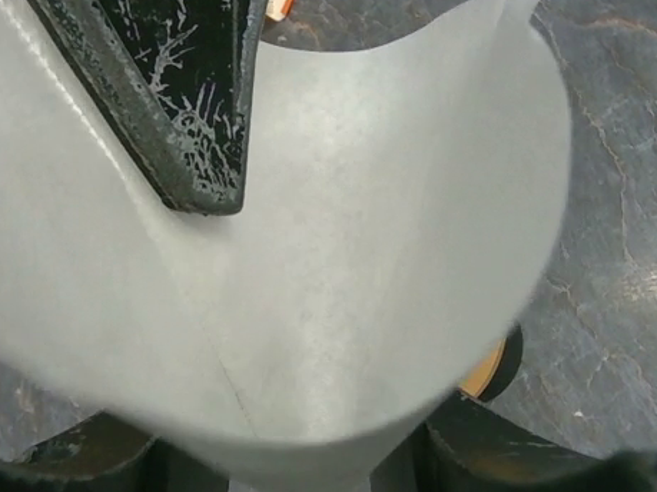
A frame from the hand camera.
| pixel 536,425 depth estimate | 42.2 cm |
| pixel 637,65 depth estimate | 45.5 cm |
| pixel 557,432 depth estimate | 41.5 cm |
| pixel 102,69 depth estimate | 8.8 cm |
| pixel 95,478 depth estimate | 5.5 cm |
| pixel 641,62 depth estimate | 45.4 cm |
